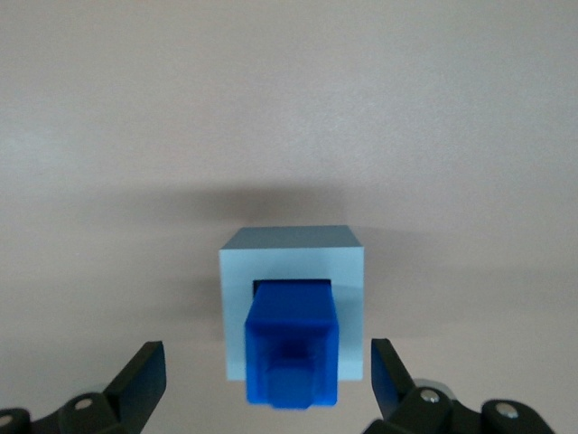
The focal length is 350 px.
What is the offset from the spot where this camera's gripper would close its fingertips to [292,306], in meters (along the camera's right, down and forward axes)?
(0.009, -0.006, 0.031)

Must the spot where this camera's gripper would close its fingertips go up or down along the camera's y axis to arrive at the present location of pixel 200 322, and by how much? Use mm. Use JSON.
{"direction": "down", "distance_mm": 40}

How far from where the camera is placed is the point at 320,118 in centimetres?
28.1

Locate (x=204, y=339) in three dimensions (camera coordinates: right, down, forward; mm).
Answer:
(-79, 109, 311)

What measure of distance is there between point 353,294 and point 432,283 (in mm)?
113

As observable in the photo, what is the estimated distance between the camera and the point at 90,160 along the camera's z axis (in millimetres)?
290

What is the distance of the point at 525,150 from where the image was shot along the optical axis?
11.07 inches

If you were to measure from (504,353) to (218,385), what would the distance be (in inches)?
10.22

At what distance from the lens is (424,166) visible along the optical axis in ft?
0.935

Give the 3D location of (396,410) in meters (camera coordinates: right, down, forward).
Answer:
(0.027, 0.051, 0.090)

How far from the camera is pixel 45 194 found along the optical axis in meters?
0.295

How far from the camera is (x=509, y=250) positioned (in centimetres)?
29.4

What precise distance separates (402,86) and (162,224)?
0.750 feet

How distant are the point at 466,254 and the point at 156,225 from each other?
0.265 metres

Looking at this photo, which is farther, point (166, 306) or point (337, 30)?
point (166, 306)

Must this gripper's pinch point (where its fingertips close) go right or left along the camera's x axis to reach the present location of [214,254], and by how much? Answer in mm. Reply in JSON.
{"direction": "left", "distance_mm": 58}

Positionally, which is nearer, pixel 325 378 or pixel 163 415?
pixel 325 378

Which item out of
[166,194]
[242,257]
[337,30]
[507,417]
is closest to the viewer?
[507,417]

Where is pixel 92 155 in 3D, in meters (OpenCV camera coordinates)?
(-0.168, -0.052, 0.289)

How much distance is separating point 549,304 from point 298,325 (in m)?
0.258

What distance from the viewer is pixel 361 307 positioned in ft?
0.729

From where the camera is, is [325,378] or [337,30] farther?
[337,30]

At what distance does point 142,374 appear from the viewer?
0.119 metres

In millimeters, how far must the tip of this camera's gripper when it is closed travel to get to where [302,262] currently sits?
70

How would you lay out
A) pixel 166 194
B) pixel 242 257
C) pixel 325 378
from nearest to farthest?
1. pixel 325 378
2. pixel 242 257
3. pixel 166 194

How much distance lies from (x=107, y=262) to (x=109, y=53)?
0.174m

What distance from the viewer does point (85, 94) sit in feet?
0.925
